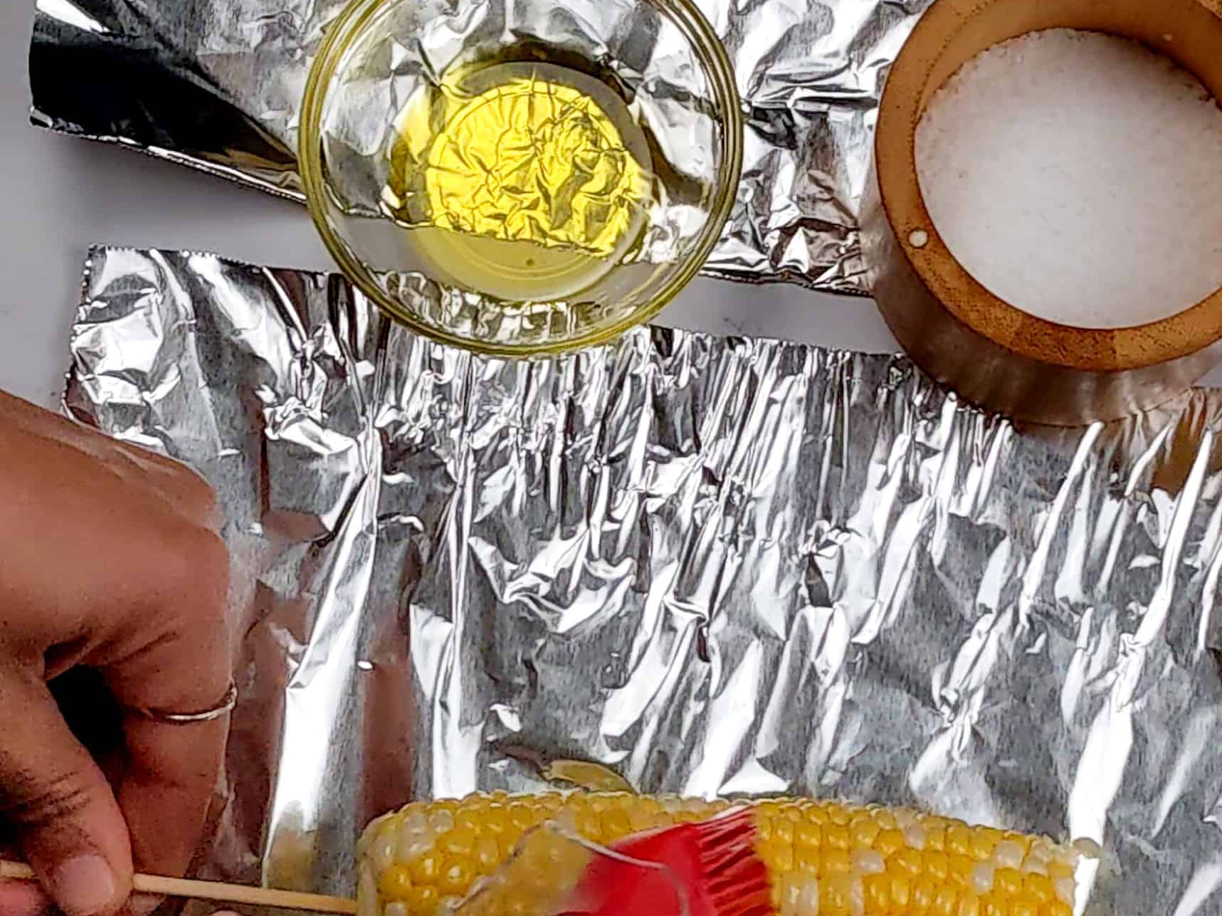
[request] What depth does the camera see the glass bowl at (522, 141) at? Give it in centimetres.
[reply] 56.7
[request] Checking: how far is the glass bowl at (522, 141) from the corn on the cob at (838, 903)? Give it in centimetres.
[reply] 18.9
